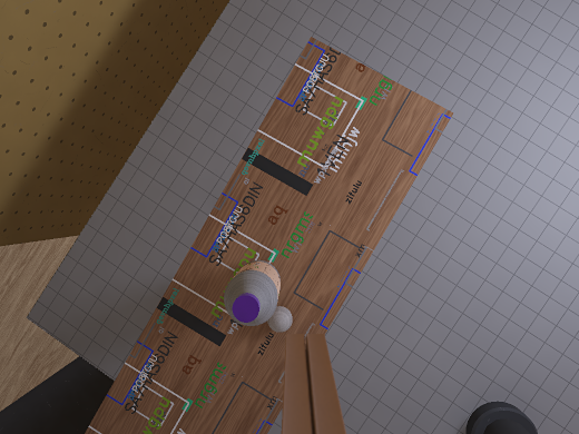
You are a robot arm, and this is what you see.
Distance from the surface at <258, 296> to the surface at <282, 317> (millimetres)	122mm
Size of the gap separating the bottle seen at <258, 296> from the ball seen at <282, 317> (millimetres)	8mm
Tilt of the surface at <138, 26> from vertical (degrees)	0°
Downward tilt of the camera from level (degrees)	88°
